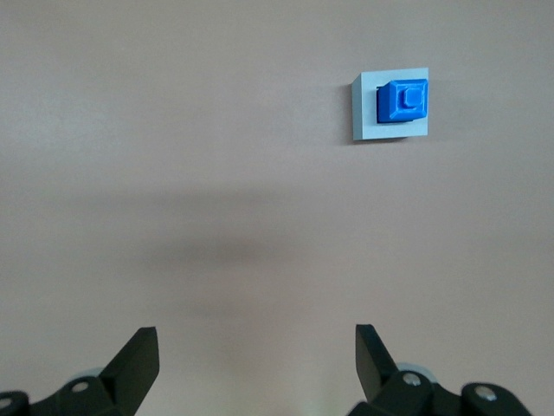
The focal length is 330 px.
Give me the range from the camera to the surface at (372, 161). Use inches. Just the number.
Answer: 21.5
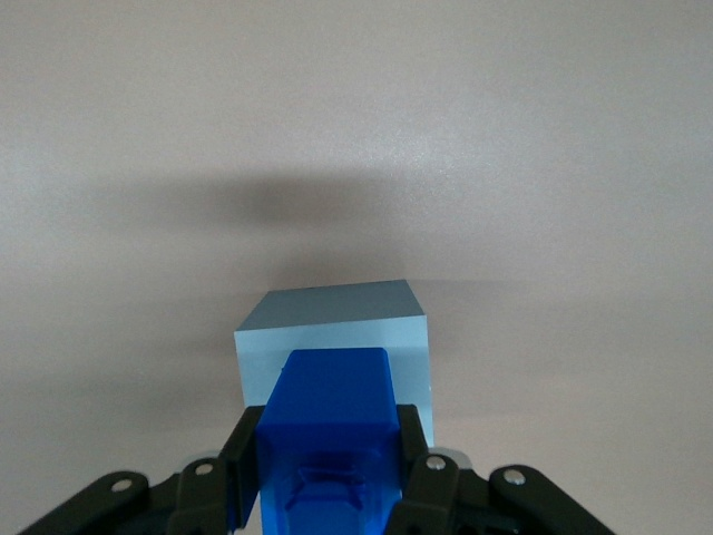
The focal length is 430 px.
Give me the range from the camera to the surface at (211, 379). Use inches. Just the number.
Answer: 11.3
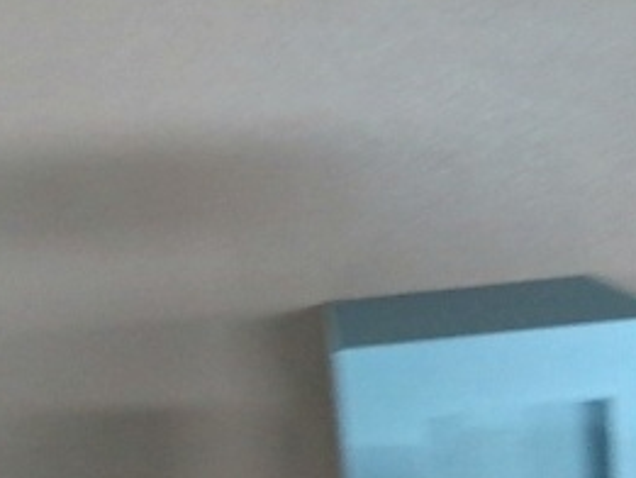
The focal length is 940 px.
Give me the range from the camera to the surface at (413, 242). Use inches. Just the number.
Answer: 12.5
